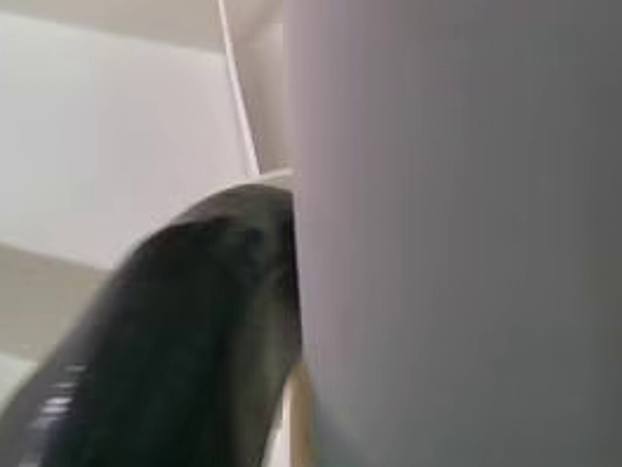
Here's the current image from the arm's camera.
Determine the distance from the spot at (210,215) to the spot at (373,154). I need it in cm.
Estimated: 2.5 cm.

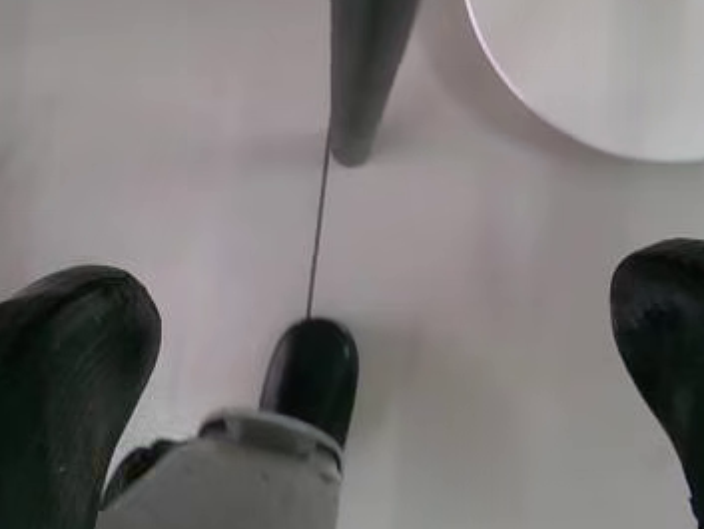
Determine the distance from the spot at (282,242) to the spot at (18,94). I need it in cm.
Estimated: 25.3 cm.

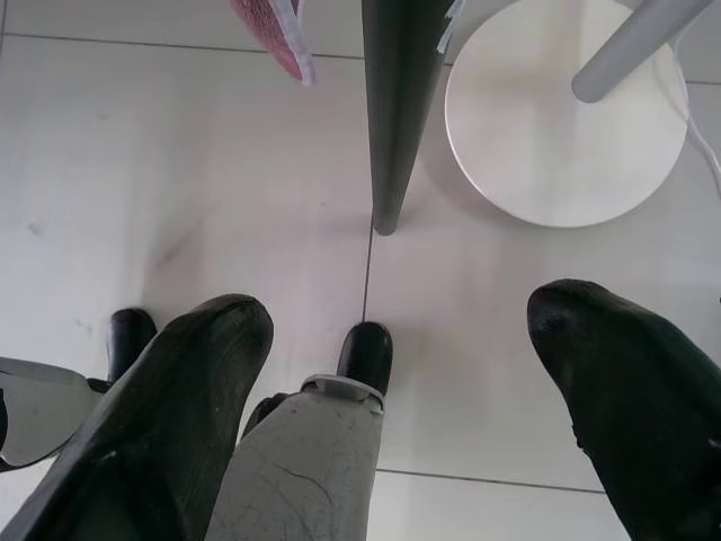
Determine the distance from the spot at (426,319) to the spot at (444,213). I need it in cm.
Estimated: 15.2 cm.

